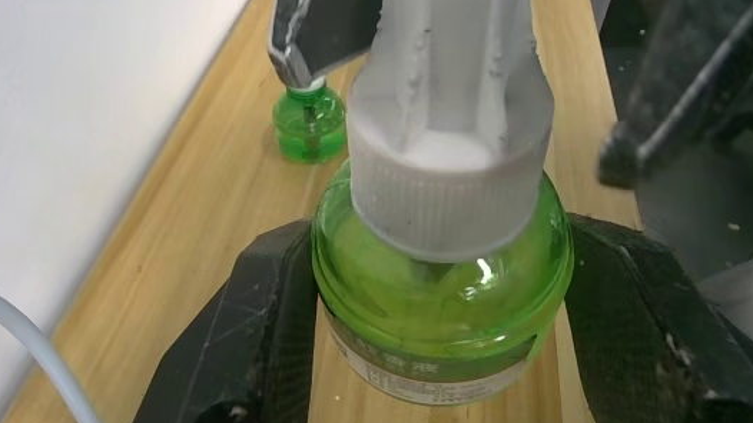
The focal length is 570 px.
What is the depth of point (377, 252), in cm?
7.4
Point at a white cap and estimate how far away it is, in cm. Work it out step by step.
Location: (448, 119)
Edges: (357, 78), (544, 78)
Size in the image = 544 − 357 = 187 px
Real size ≈ 2.1 cm
Depth = focal length × real size ÷ size in the image = 570 × 2.1 ÷ 187 = 6.4 cm
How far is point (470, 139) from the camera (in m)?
0.06
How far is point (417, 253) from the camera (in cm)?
7.0
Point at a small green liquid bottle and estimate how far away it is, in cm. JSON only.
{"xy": [309, 117], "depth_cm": 32.2}
